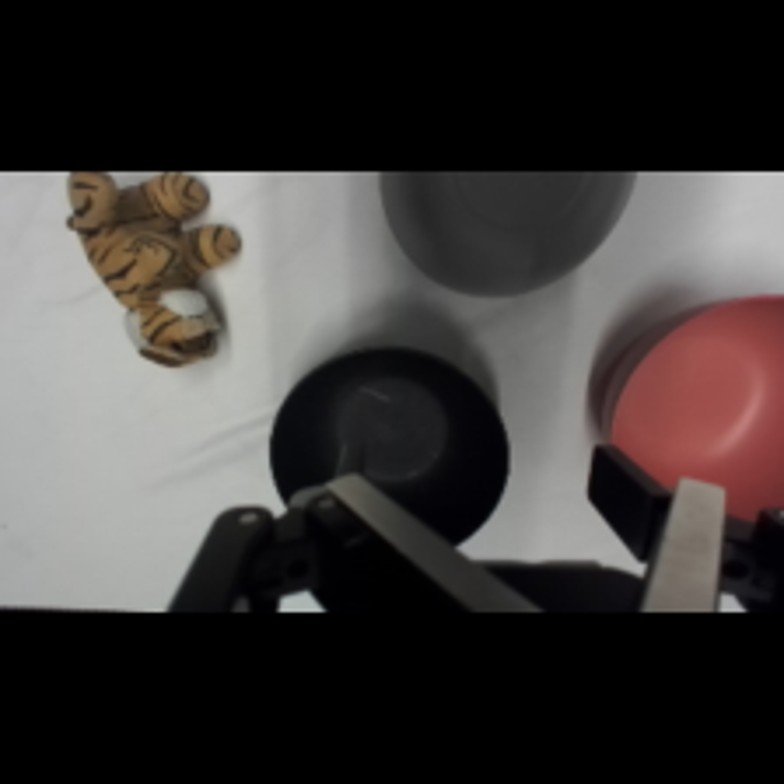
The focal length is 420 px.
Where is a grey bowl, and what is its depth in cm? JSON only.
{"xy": [505, 229], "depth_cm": 25.7}
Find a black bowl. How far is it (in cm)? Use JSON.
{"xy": [390, 439], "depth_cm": 36.8}
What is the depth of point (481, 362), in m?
0.348
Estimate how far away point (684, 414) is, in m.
0.349
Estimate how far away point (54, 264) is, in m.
0.335
